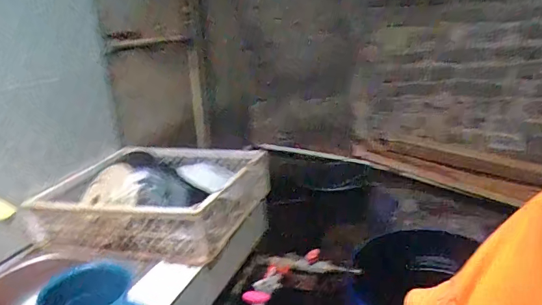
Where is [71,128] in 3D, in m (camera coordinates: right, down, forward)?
(-0.607, -0.074, 1.235)

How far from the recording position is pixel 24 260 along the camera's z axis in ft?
3.215

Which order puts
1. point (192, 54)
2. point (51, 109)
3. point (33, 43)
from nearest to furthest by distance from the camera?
point (33, 43), point (51, 109), point (192, 54)

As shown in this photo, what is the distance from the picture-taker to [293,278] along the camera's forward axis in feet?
3.518

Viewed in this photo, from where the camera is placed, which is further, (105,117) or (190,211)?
(105,117)

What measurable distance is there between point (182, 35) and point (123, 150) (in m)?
0.453

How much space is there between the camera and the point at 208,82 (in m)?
1.659

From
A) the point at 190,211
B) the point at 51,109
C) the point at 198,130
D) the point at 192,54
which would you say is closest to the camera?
the point at 190,211

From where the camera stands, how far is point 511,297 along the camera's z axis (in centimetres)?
25.3

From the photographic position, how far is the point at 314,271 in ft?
3.545

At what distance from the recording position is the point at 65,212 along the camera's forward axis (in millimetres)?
971

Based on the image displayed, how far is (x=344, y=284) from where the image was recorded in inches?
42.49

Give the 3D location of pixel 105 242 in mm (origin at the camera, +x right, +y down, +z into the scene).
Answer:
(-392, 213, 960)

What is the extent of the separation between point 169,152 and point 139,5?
466 millimetres

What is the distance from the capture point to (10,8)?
1.015 metres

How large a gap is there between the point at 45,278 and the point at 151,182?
33.1 cm

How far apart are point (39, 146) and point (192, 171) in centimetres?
48.8

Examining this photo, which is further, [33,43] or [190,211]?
[33,43]

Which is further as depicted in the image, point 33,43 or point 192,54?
point 192,54

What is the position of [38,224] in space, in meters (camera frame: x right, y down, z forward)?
(-0.580, 0.180, 1.009)

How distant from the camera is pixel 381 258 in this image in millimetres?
1086

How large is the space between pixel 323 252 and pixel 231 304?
278mm

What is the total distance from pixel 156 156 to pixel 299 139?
1.120 meters
